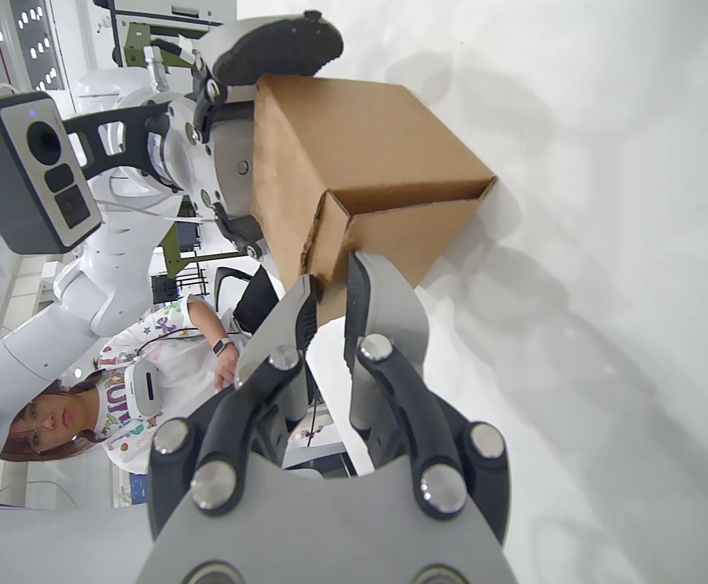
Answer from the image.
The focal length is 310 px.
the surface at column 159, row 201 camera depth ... 29 cm
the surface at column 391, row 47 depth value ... 16 cm
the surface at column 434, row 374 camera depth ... 20 cm
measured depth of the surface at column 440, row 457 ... 6 cm
